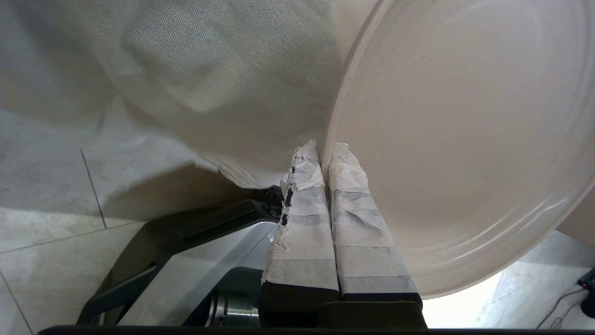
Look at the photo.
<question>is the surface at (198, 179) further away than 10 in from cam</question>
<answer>yes</answer>
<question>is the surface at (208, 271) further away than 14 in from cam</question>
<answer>yes</answer>
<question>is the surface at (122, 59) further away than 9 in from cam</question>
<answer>no</answer>
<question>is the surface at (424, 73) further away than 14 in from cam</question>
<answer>no</answer>
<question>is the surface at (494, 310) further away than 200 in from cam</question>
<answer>no</answer>
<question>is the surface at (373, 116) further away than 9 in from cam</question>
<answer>no</answer>
